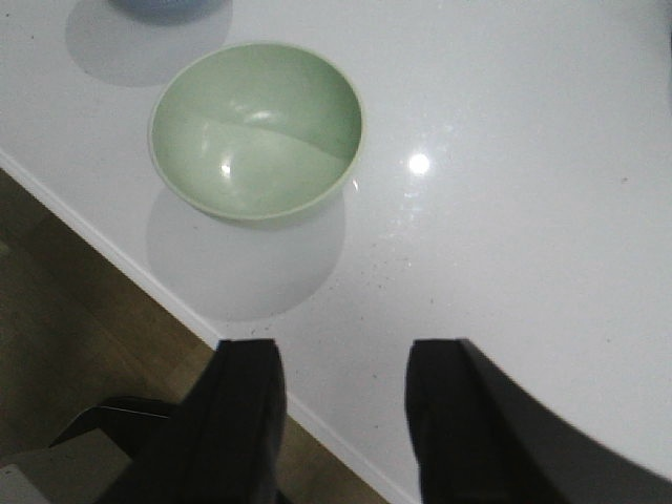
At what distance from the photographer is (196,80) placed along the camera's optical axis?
337 millimetres

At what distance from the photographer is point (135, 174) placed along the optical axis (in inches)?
14.58

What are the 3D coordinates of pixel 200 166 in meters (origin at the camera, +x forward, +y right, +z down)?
(0.347, -0.089, -0.049)

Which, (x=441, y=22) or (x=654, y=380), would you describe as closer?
(x=654, y=380)

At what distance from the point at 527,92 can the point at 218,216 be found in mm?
258

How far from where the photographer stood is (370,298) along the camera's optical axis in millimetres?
334

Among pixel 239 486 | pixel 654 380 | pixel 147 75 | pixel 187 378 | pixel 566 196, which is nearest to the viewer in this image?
pixel 239 486

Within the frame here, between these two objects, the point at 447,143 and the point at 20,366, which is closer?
the point at 447,143

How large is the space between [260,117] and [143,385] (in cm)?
84.2

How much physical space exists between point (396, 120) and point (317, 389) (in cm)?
20.4

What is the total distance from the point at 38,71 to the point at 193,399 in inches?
16.21

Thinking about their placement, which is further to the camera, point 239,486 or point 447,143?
point 447,143

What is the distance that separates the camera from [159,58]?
41.4 centimetres

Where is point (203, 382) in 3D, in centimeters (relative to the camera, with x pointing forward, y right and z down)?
(9.5, -2.4, 2.6)

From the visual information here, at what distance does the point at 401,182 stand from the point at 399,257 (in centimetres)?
5.8

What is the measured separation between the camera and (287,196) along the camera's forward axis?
0.35m

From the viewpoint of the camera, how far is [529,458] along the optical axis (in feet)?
0.24

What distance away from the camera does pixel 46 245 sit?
3.831ft

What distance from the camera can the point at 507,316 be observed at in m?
0.33

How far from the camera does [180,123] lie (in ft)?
1.10

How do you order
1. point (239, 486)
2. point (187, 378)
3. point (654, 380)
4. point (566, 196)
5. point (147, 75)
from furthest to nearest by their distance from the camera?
1. point (187, 378)
2. point (147, 75)
3. point (566, 196)
4. point (654, 380)
5. point (239, 486)

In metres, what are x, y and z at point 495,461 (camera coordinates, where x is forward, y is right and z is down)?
(0.076, 0.024, 0.032)

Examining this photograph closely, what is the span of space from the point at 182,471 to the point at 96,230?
31.6cm
